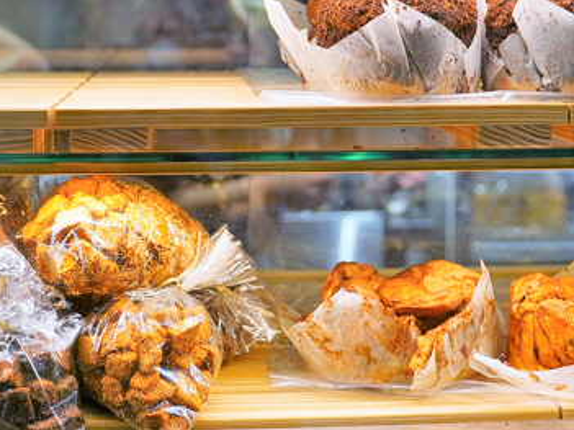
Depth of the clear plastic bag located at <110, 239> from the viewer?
~73.8 cm.
